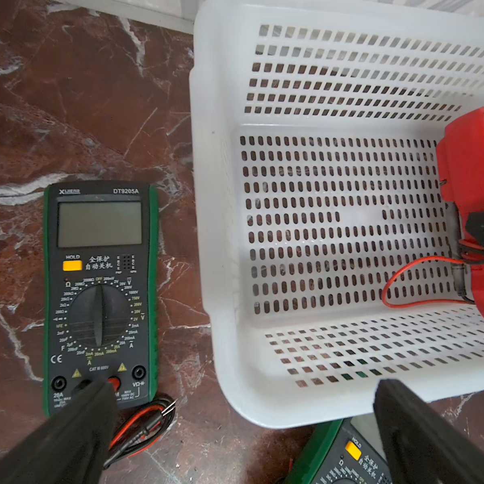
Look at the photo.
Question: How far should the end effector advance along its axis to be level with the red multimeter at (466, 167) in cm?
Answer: Approx. 19.2 cm.

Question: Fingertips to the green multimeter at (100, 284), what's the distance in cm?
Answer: Approx. 16.3 cm.

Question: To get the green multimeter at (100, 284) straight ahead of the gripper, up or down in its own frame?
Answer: Down.

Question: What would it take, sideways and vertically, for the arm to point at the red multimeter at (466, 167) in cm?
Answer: 20.8 cm right; 3.1 cm up.

